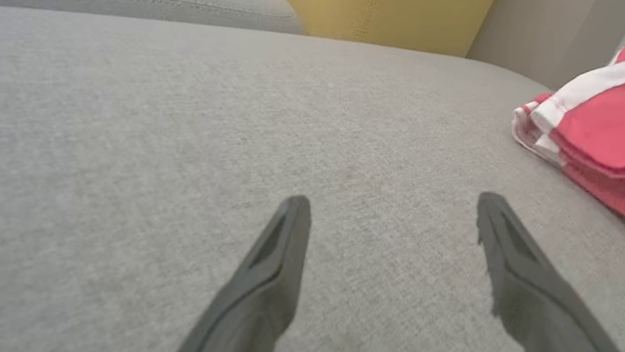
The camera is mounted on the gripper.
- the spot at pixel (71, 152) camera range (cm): 16
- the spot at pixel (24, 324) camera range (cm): 11
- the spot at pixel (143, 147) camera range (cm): 17
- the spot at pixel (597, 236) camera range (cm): 22
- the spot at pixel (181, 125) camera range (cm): 19
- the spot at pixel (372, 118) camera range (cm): 25
